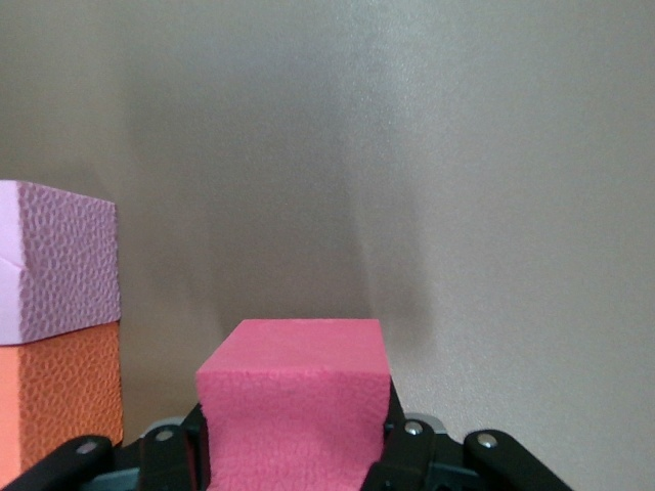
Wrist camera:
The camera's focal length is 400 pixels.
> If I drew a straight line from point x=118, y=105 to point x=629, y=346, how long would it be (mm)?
Close to 272 mm.
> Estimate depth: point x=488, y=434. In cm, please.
Roughly 10.7 cm from the viewpoint.
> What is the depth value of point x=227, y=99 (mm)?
Depth: 197 mm.
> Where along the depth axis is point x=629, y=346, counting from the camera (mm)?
Roughly 176 mm.
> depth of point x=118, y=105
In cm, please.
I'd estimate 20.2 cm.
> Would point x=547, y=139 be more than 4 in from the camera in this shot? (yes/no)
Yes.
